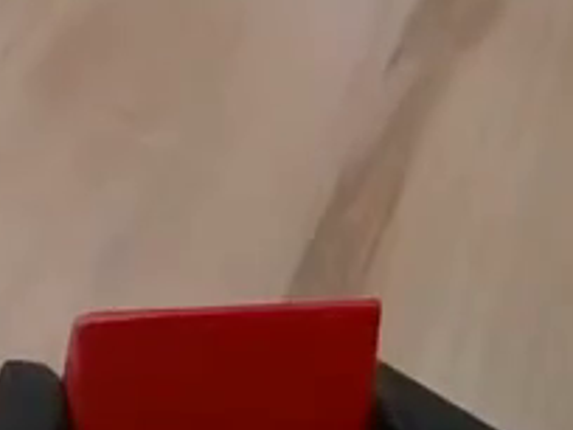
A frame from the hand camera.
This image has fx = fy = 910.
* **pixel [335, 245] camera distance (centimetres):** 12
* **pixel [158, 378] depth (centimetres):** 9
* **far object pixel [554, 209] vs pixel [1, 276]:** pixel [554, 209]
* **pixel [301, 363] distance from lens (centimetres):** 9
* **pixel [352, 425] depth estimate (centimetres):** 9
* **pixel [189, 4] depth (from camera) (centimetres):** 13
